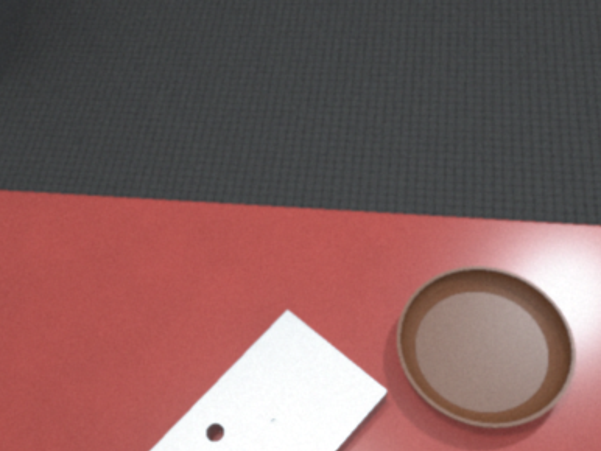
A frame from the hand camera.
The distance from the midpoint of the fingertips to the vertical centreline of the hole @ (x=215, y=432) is 11.5 cm.
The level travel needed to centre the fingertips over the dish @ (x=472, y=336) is 18.1 cm.
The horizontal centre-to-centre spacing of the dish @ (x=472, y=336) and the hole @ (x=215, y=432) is 17.9 cm.
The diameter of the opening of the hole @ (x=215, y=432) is 1.3 cm.
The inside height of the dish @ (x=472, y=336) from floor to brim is 1.4 cm.
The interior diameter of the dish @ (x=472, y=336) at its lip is 10.4 cm.
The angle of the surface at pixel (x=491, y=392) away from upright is 90 degrees.
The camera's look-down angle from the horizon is 59 degrees.
